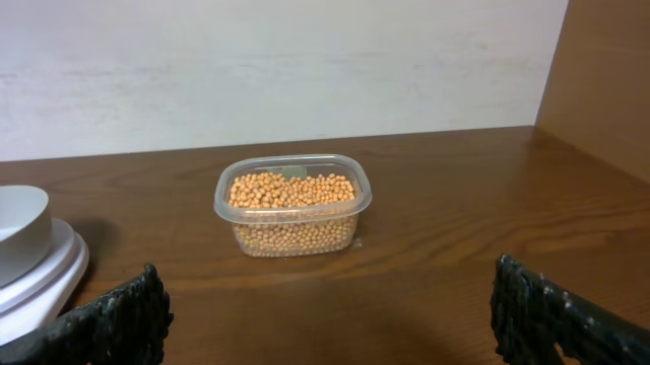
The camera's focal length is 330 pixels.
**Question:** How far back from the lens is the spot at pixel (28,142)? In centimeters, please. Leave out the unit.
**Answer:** 54.9

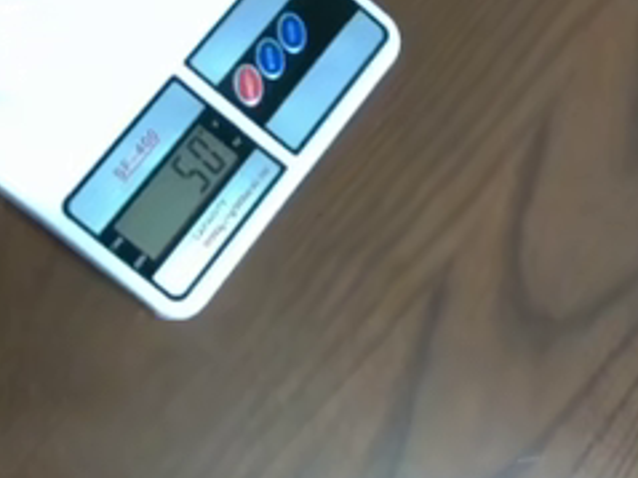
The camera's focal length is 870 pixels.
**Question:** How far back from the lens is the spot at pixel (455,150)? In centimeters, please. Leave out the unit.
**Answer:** 37.0

